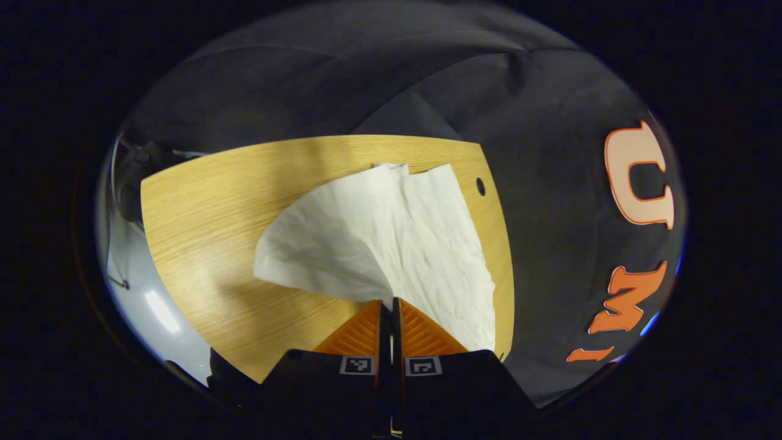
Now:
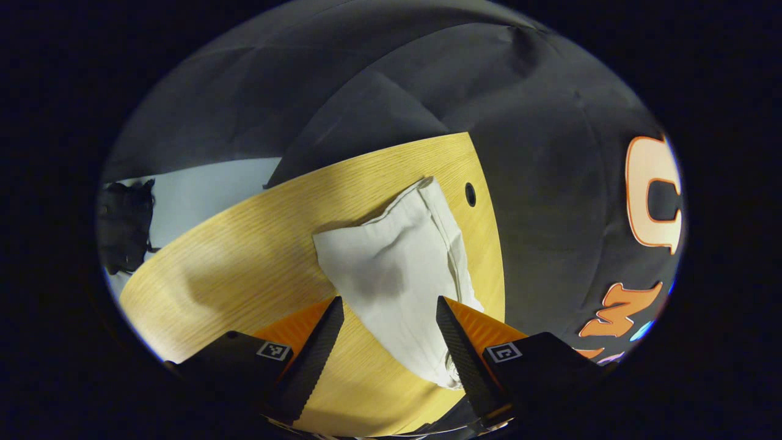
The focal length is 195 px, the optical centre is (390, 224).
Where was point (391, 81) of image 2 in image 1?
[423, 102]
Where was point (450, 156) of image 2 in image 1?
[463, 155]
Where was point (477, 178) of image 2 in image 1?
[486, 177]
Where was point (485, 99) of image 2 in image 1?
[492, 117]
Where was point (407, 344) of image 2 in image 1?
[430, 277]
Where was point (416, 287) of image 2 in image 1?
[439, 229]
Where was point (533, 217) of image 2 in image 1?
[534, 213]
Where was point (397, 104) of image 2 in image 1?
[426, 120]
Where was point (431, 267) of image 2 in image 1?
[449, 220]
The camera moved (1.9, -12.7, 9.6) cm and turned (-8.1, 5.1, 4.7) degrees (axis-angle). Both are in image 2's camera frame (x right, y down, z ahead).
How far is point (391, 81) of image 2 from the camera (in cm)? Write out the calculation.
Match in image 1: (423, 102)
Lens distortion: too large to triangulate
Depth by eye ≈ 31.8 cm
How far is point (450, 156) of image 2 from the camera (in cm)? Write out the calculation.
Match in image 1: (463, 155)
Lens distortion: too large to triangulate
Depth by eye ≈ 31.6 cm
